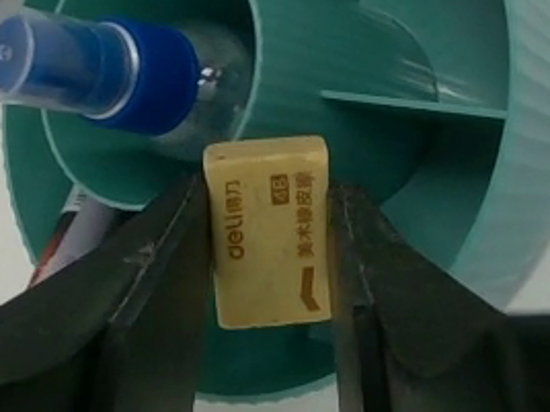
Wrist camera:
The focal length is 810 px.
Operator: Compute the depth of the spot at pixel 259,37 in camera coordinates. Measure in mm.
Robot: Roughly 151mm from the viewpoint.
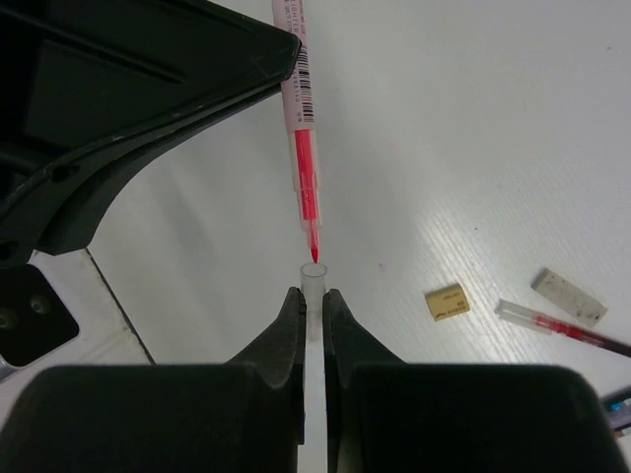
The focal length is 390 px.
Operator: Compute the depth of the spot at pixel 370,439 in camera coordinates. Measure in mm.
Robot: Roughly 33mm from the viewpoint.
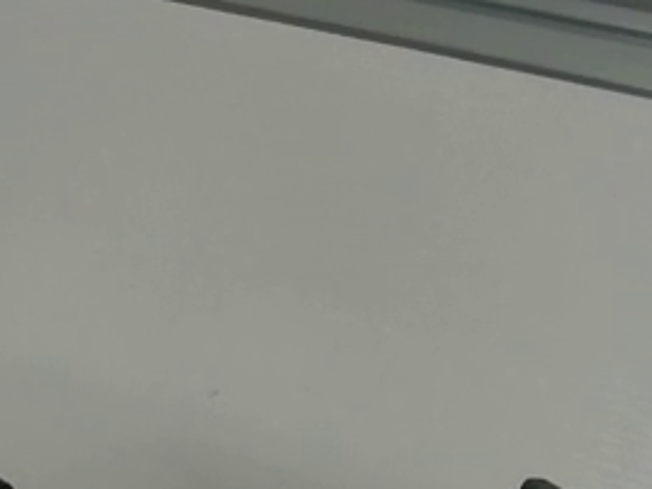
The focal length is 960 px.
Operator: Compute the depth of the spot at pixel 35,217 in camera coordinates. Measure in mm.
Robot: Roughly 458mm from the viewpoint.
